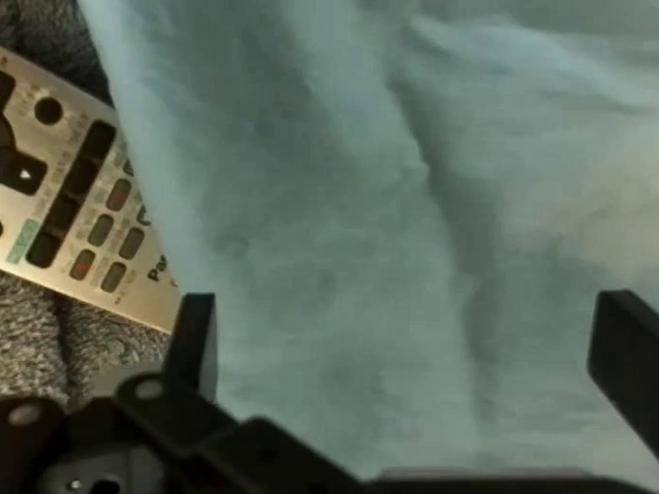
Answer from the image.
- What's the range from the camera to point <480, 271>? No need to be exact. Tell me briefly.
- About 210 millimetres.
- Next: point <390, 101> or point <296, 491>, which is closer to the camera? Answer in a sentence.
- Point <296, 491> is the nearer one.
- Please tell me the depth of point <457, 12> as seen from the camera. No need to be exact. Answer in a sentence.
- Its depth is about 187 millimetres.
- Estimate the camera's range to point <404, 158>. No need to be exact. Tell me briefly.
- Estimated at 196 millimetres.
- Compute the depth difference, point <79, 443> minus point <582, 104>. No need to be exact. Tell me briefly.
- Roughly -89 millimetres.
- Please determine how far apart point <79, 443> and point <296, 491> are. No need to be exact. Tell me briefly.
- Just about 42 millimetres.
